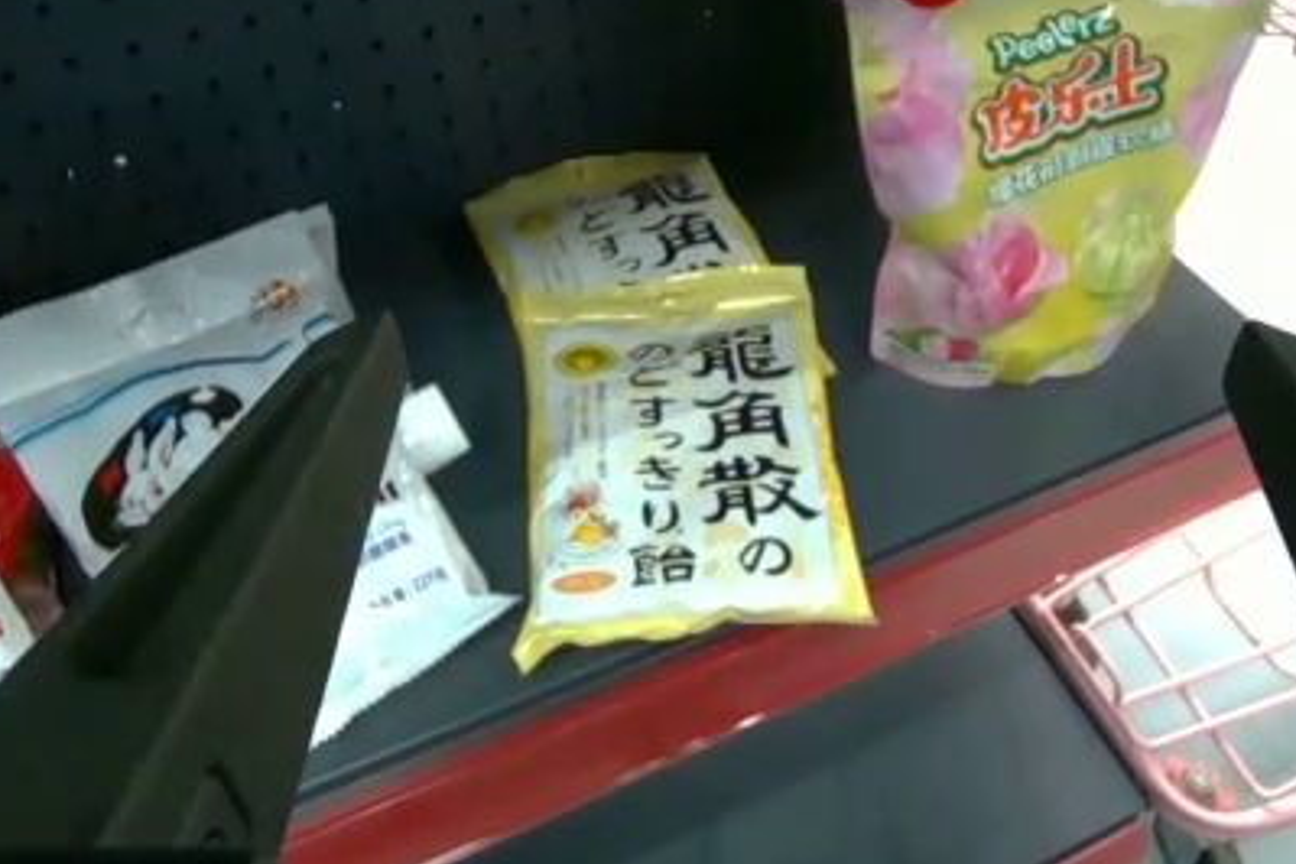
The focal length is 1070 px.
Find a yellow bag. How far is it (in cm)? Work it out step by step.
Position in the image: (690, 531)
Opposite edges: (532, 482), (831, 439)
Size in the image = √((831 − 532)² + (482 − 439)²) = 302 px
True size ≈ 12.3 cm
Depth = focal length × true size ÷ size in the image = 1070 × 12.3 ÷ 302 = 43.6 cm
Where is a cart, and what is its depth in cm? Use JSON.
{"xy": [1180, 638], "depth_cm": 96.1}
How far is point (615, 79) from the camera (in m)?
0.564
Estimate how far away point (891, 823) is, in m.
0.765
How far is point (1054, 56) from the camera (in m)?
0.407
